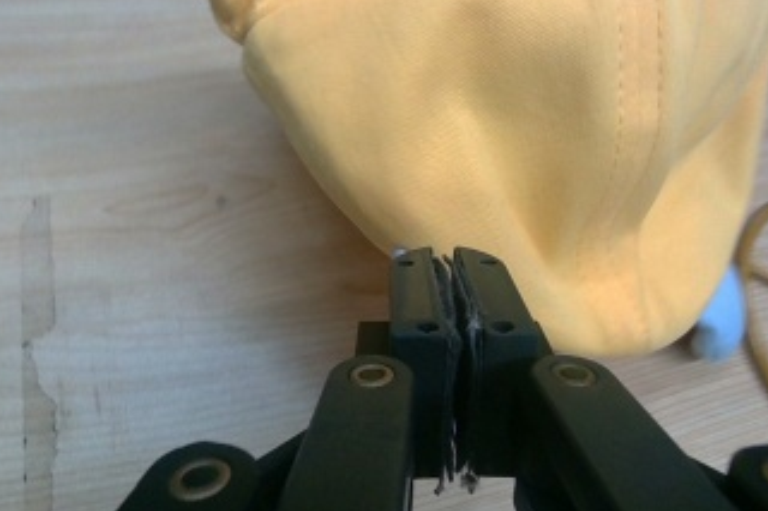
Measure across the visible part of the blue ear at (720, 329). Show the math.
Physical size: about 3.0 cm
Endpoints: (704, 357), (743, 291)
Apparent size = sqrt((743 - 704)^2 + (357 - 291)^2) = 77 px
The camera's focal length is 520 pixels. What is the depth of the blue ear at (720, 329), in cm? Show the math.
Depth = focal length * physical size / apparent size = 520 * 3.0 / 77 = 20.3 cm
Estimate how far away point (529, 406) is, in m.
0.075
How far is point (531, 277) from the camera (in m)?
0.135
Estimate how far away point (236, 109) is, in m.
0.220
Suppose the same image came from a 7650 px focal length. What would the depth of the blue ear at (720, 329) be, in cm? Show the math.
Depth = focal length * physical size / apparent size = 7650 * 3.0 / 77 = 298.1 cm
